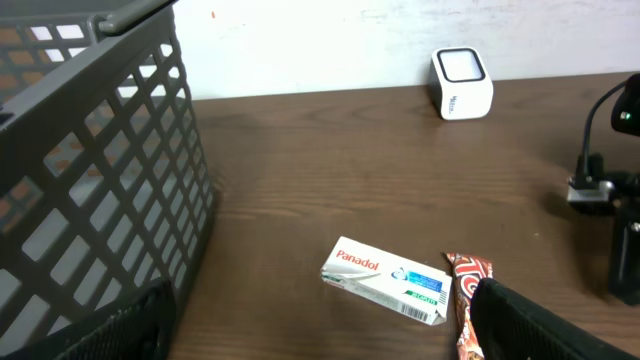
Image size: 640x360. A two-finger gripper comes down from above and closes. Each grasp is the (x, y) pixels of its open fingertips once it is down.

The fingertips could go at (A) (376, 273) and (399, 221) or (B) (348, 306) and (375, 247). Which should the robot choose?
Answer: B

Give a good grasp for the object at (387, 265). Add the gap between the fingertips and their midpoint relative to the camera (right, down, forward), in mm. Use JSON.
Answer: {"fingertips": [[373, 317], [396, 253]], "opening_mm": 82, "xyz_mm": [67, 111, 351]}

